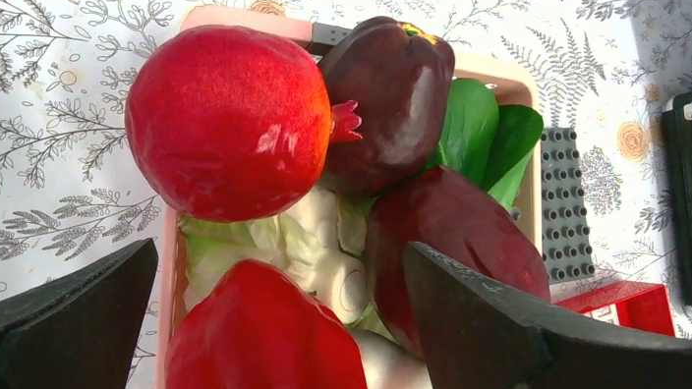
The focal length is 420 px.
When the round red fruit at column 229, row 121 is moved to the red pepper, is the motion up or down in the image?
down
Looking at this image, is the round red fruit at column 229, row 121 narrow enough for a gripper whose fingers open to 0.1 metres? Write 1 for yes and 0 for no.
1
camera fixed. does the round red fruit at column 229, row 121 move left or right to get centred horizontally?
right
